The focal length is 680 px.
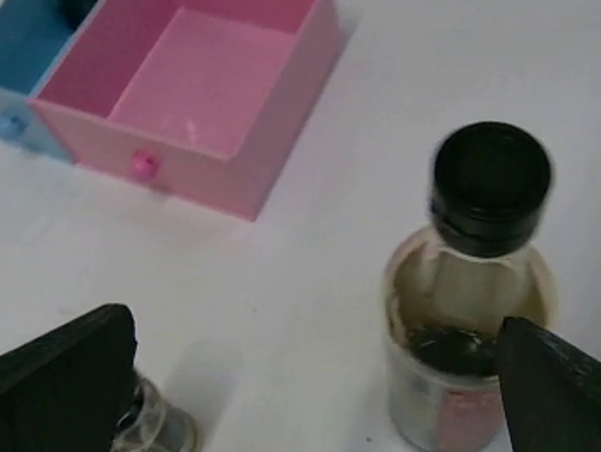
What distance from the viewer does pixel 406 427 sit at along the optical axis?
1.131 ft

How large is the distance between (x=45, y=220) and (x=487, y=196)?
0.387m

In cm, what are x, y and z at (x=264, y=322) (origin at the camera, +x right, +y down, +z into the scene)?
(-2.2, 6.1, 42.3)

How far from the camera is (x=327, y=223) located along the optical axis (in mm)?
453

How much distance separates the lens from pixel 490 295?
0.682 ft

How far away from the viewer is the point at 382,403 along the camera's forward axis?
0.388m

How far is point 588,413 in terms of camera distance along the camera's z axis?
0.305 ft

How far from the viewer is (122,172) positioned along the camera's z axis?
483mm

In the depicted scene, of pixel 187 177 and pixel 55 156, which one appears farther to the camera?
pixel 55 156

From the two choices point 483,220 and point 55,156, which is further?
point 55,156

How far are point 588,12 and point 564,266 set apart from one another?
22.3 centimetres

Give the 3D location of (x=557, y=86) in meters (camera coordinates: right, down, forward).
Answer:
(0.188, -0.102, 0.484)

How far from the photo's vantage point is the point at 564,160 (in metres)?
0.452

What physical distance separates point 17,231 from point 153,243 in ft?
0.330

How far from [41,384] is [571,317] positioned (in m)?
0.356

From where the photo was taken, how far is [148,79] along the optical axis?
53.3 cm

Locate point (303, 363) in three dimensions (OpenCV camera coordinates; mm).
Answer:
(2, 84, 406)

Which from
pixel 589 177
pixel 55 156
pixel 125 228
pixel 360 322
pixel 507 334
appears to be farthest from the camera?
pixel 55 156

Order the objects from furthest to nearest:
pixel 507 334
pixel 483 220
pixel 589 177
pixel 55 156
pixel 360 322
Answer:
pixel 55 156 → pixel 589 177 → pixel 360 322 → pixel 483 220 → pixel 507 334

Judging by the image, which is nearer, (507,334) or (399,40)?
(507,334)

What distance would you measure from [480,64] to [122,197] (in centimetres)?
28.1

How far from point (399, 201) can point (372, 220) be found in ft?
0.076

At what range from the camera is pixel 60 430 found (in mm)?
116
